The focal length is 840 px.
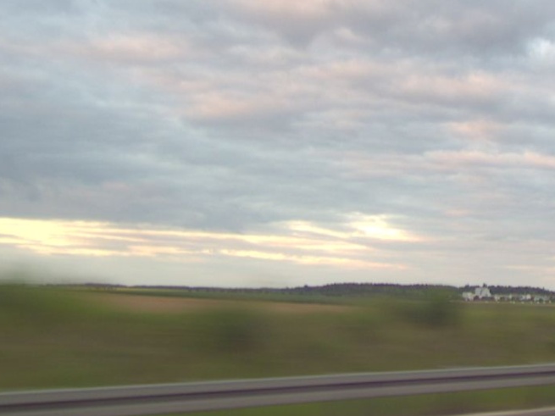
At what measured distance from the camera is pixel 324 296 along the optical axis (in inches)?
596

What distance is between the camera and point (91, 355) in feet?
36.6

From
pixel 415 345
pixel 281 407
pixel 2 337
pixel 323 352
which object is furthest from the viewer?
pixel 415 345

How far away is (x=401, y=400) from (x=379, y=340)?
10.6 ft

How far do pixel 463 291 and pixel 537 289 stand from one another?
13.2 ft

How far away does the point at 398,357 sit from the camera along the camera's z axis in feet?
46.9

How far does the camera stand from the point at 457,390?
12.0 metres

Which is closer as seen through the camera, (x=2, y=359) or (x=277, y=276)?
(x=2, y=359)

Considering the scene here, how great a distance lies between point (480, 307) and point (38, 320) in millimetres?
8690

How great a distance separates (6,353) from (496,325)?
31.2 feet

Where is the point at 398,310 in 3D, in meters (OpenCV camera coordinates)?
(2.30, 1.85, 15.62)

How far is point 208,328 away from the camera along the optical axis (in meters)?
12.7

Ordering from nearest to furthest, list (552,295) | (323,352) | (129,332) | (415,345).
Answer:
(129,332), (323,352), (415,345), (552,295)

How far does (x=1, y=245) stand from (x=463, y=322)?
28.6ft

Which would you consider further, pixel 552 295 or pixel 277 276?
pixel 552 295

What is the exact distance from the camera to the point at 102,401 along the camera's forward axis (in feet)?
27.5

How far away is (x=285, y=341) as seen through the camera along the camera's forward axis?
43.6 ft

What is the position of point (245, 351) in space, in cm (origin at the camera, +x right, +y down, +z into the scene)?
(-47, 210, 1277)

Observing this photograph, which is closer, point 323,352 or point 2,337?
point 2,337

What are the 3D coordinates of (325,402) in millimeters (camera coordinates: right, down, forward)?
(623, 2391, 10592)

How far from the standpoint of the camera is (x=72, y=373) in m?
10.4

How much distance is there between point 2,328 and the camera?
37.2ft

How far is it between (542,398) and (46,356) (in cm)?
736
